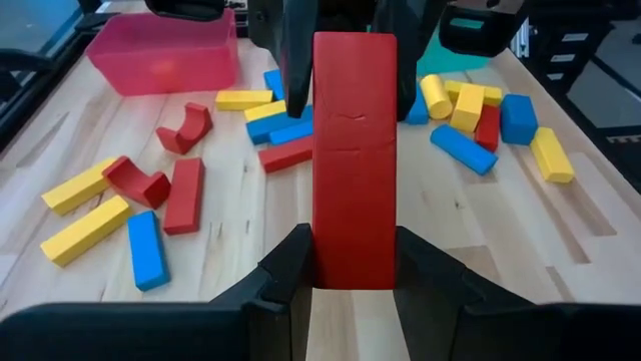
Query: What's the distance between the spot at pixel column 434, row 191 and the spot at pixel column 86, row 15?
[A] 1158 millimeters
[B] 681 millimeters
Result: B
Query: does the spot at pixel column 86, row 15 exceed 300 millimeters in distance from the camera
[A] No
[B] Yes
Result: B
Query: If I'm looking through this camera, how far away is the spot at pixel column 434, row 191?
[A] 208 millimeters
[B] 348 millimeters
[C] 582 millimeters
[D] 976 millimeters
Result: B
Query: From this vantage point, how far off is the spot at pixel column 82, row 17?
[A] 634 millimeters
[B] 381 millimeters
[C] 138 millimeters
[D] 229 millimeters
Result: A
Query: The spot at pixel column 192, row 132 — depth?
[A] 399 millimeters
[B] 825 millimeters
Result: A
Query: How far back from the lens is the spot at pixel column 450, row 260?
[A] 78 millimeters
[B] 47 millimeters
Result: A
Query: How far from the camera would you say the spot at pixel column 597, row 266 is?
[A] 167 millimeters
[B] 289 millimeters
Result: B
Query: Straight-line distance, the spot at pixel column 450, row 260 to the spot at pixel column 82, row 17?
[A] 528 millimeters
[B] 2036 millimeters
[C] 828 millimeters
[D] 1298 millimeters
Result: C
